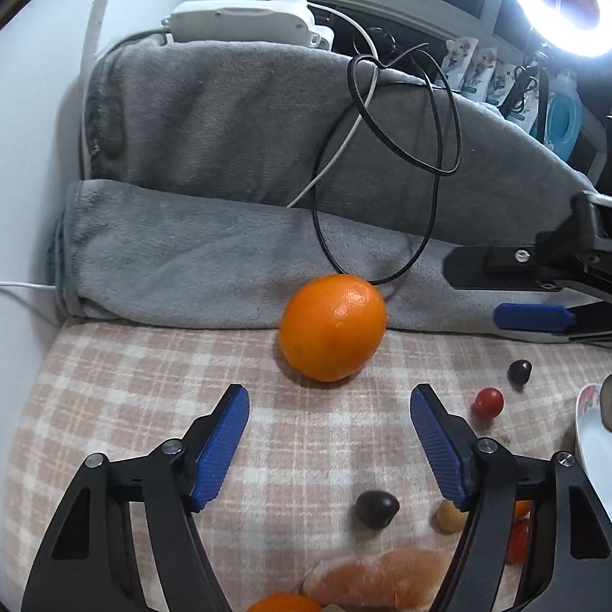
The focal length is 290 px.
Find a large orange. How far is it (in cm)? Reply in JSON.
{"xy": [334, 321], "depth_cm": 16.5}
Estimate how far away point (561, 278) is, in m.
0.080
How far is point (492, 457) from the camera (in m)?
0.065
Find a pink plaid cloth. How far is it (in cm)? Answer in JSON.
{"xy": [117, 390], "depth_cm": 14.5}
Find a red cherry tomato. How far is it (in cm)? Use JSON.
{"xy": [488, 402], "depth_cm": 18.8}
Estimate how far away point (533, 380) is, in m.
0.240
